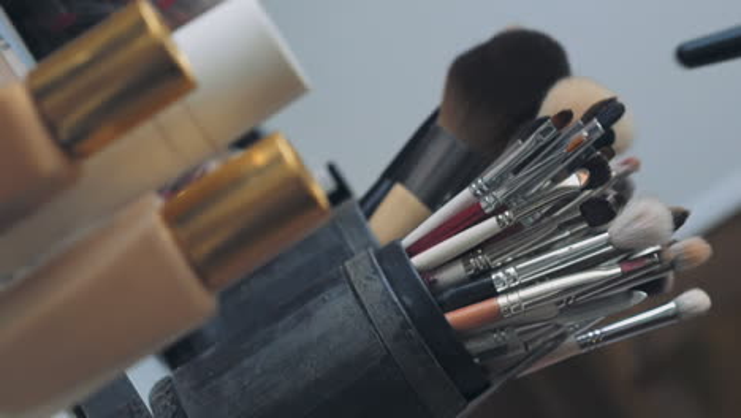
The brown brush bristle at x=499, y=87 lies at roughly 47cm from the camera.
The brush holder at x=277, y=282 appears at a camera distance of 44cm.
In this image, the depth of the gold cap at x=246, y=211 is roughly 31cm.
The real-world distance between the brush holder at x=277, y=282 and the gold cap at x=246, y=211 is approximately 13cm.
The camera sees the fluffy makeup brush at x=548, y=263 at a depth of 41cm.
